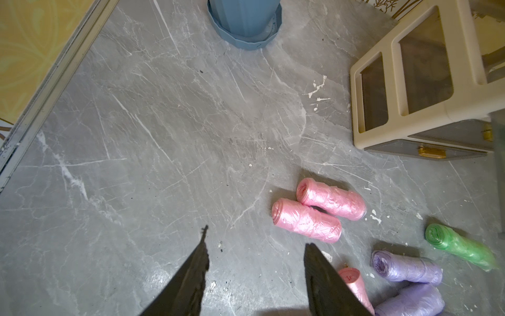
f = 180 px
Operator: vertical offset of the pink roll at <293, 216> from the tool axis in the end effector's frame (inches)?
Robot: It's 3.7 inches down in the gripper's frame.
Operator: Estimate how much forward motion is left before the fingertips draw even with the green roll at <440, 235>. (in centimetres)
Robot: 14.7 centimetres more.
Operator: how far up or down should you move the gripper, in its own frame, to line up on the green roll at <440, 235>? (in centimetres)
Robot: It's 16.5 centimetres down in the gripper's frame.
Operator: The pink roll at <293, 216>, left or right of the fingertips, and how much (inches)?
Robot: Looks like 2.2 inches to the right.
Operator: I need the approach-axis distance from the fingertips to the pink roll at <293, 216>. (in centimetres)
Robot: About 11.9 centimetres along the axis.
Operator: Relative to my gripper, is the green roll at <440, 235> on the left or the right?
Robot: Pretty sure it's right.
